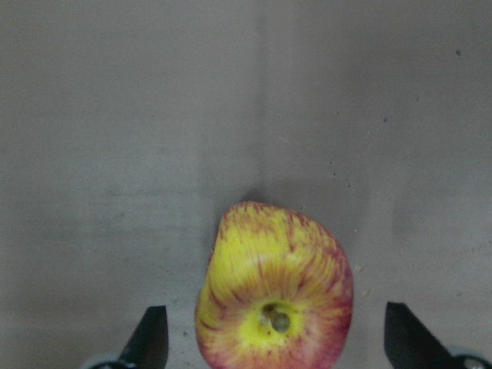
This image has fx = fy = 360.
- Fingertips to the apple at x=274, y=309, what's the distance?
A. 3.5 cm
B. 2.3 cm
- A. 3.5 cm
